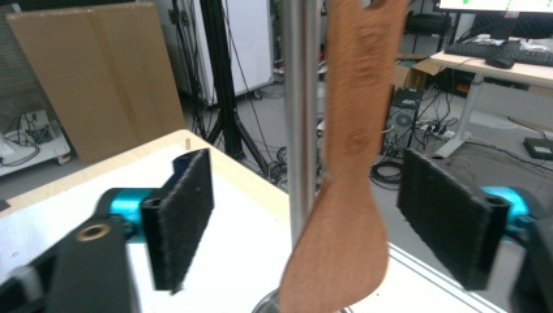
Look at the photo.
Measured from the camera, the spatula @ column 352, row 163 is 12.9 cm away.
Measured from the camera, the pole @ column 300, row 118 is 16.4 cm away.
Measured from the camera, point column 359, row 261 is 15.5 cm away.
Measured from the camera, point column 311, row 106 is 16.1 cm away.
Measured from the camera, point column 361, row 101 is 11.8 cm away.
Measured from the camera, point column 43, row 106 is 216.4 cm away.
